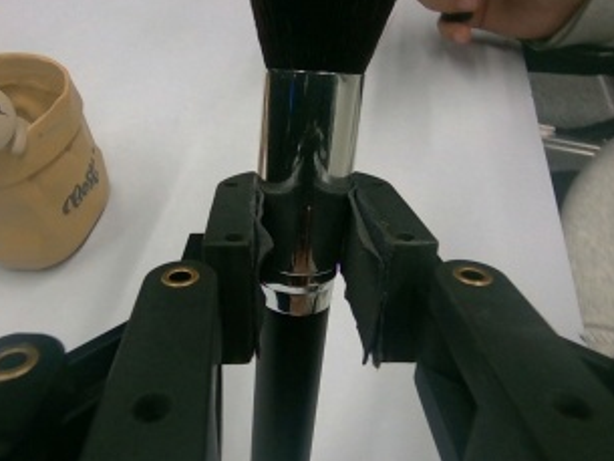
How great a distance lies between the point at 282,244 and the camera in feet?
0.317

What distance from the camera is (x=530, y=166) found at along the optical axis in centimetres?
29.8

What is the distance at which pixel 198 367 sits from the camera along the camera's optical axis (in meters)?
0.055

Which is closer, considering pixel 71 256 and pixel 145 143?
pixel 71 256

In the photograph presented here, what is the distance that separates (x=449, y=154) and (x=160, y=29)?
0.270m

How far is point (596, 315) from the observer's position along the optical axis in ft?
0.767

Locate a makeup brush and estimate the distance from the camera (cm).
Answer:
[311,137], 8.8 cm

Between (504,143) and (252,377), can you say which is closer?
(252,377)

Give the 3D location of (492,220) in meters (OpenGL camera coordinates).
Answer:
(0.108, 0.006, -0.266)

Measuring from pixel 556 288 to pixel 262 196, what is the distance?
0.204 m

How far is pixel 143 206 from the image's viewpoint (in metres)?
0.253

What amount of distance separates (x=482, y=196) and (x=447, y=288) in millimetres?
224

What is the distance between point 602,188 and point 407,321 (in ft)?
0.891

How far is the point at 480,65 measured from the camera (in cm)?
37.1

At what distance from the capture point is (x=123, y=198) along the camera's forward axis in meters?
0.256

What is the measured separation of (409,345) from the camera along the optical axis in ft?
0.274

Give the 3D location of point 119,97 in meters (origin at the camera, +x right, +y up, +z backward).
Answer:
(-0.140, 0.099, -0.314)

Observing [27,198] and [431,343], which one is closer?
[431,343]
